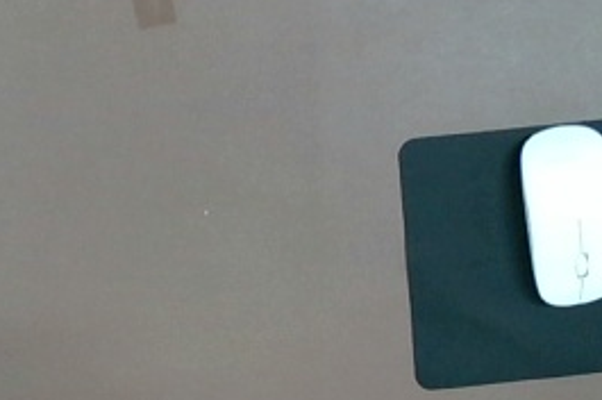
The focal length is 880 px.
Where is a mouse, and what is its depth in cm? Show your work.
Pixel: (571, 169)
Edge pixels: (564, 125), (585, 303)
Span in the image = sqrt((585 - 564)^2 + (303 - 125)^2) = 179 px
Physical span ≈ 11.0 cm
Distance = focal length * physical span / span in the image = 880 * 11.0 / 179 = 54.1 cm
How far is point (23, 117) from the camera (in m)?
0.541
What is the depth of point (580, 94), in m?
0.538
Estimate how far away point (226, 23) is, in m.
0.531
